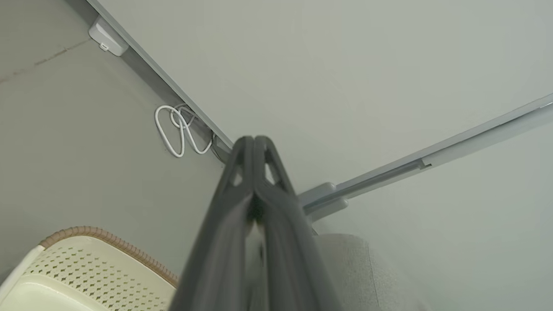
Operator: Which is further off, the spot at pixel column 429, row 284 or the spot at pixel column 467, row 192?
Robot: The spot at pixel column 429, row 284
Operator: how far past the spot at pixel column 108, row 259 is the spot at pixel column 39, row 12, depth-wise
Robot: 18.3 centimeters
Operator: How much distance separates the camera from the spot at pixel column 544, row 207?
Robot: 90.3 centimeters
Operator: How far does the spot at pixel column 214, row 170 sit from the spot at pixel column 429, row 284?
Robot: 93.1 centimeters
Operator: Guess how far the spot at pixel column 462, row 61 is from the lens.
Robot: 67.3 centimeters
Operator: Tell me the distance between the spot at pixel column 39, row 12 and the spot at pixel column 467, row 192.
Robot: 118.7 centimeters
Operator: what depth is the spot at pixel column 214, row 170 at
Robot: 88.2 centimeters
